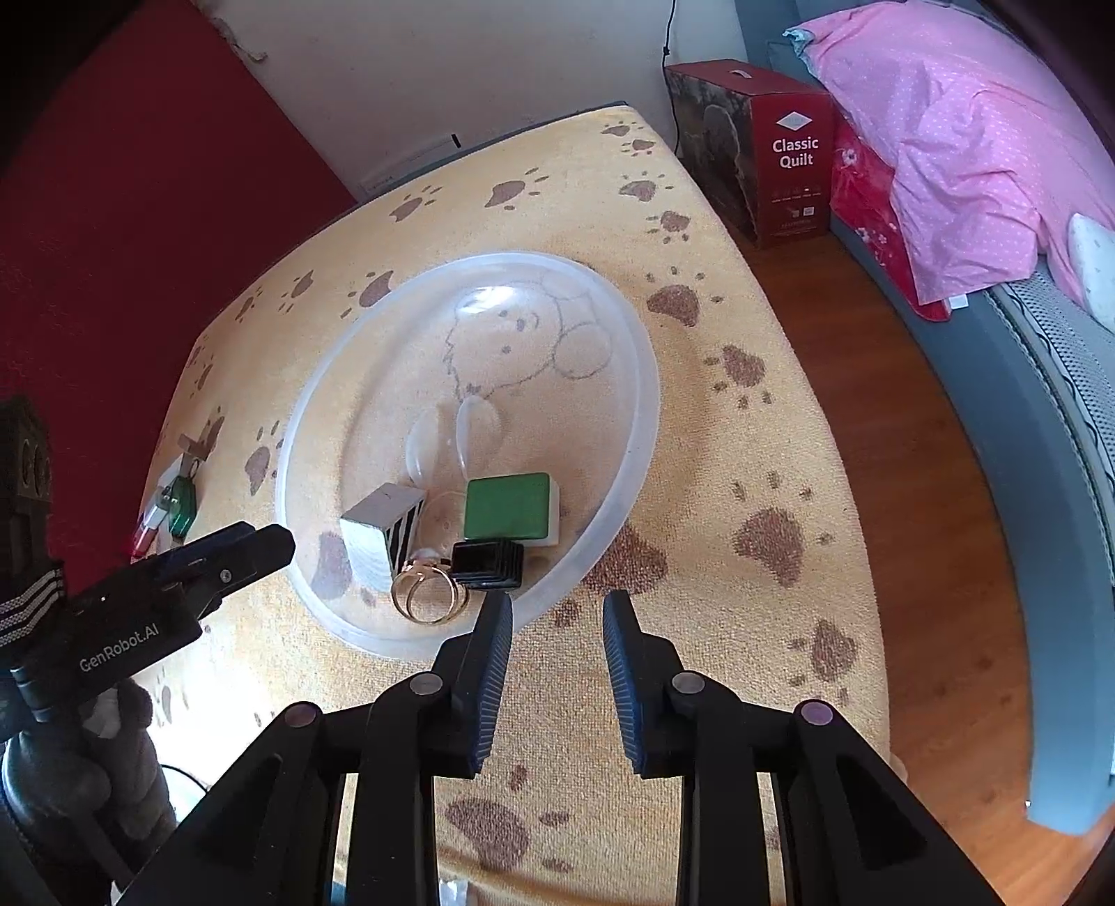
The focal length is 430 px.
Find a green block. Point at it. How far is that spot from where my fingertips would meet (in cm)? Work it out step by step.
Where the fingertips would meet: pixel (563, 609), depth: about 12.9 cm
Green block: pixel (516, 507), depth: about 18.1 cm
Ahead = object depth - fingertip depth = 18.1 - 12.9 = 5.2 cm
Right of the fingertips: about -1.9 cm
Down from the fingertips: about -3.0 cm
Straight-line distance = sqrt(ahead^2 + right^2 + down^2) = sqrt(5.2^2 + (-1.9)^2 + (-3.0)^2) = 6.3 cm
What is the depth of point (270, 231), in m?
0.792
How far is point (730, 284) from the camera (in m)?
0.209
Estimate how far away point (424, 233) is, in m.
0.327
